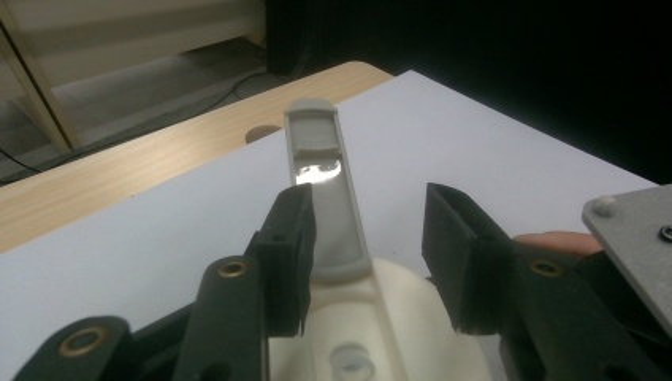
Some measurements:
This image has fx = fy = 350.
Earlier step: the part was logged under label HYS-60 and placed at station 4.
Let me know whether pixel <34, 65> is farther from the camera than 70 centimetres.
yes

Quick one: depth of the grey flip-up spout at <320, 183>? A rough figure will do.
The distance from the camera to the grey flip-up spout at <320, 183> is 13 centimetres.

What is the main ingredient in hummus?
Chickpeas

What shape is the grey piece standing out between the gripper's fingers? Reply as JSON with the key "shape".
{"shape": "long and narrow with rounded ends"}

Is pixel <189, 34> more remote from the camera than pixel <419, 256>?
yes

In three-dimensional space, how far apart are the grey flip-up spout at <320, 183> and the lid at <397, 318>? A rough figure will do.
From the grey flip-up spout at <320, 183> to the lid at <397, 318> it is 5 centimetres.

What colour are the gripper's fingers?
The gripper's fingers are black.

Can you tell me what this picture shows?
A robot gripper's two fingers are on either side of a pale rounded object with a long grey piece, over a white sheet on a wooden table.

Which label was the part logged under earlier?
HYS-60

